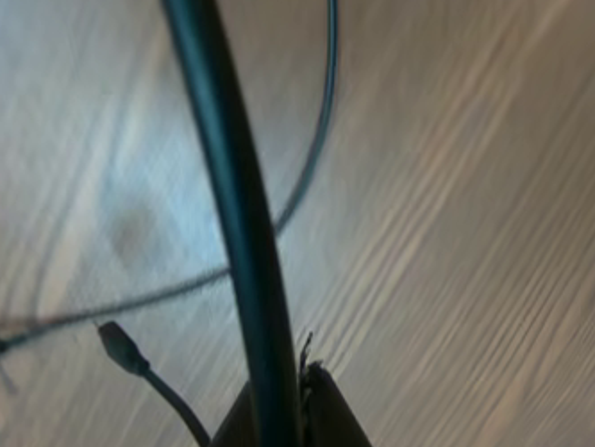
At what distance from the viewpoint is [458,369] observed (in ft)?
1.174

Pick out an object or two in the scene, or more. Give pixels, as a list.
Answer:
- black cable (233, 172)
- thin strand (329, 77)

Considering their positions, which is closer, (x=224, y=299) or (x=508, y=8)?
(x=508, y=8)

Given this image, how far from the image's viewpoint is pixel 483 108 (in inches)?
11.85

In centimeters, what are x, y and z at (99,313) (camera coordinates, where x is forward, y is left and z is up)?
(30.9, 10.5, -4.7)

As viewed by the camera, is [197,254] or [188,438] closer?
[197,254]

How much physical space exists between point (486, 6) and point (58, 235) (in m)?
0.243

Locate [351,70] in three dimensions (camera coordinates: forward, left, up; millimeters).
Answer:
(283, -26, 76)

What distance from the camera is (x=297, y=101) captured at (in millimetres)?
285

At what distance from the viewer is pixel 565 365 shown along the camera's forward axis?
37.0 cm

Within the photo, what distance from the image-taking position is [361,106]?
291mm

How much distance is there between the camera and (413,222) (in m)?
0.318

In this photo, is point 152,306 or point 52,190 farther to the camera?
point 152,306

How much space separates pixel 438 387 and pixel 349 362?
0.061 m

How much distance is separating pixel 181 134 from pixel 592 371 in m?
0.296

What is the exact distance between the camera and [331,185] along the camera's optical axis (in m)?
0.303

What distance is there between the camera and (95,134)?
0.276 metres

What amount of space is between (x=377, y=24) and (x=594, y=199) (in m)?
0.163
